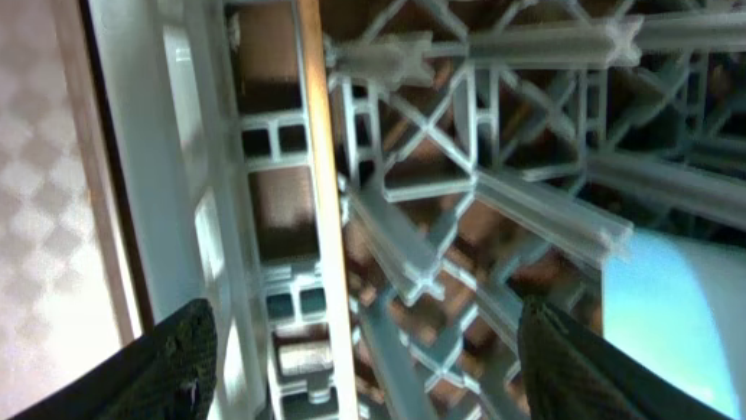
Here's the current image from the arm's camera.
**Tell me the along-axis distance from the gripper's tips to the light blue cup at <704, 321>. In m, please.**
0.026

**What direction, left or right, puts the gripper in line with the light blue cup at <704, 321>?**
right

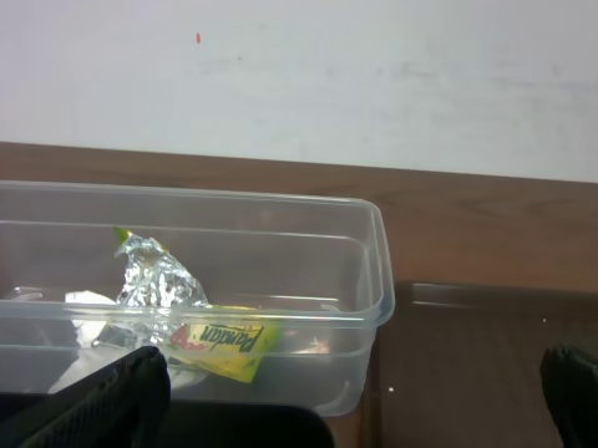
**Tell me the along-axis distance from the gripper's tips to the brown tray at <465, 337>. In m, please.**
0.186

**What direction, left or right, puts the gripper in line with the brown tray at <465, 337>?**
right

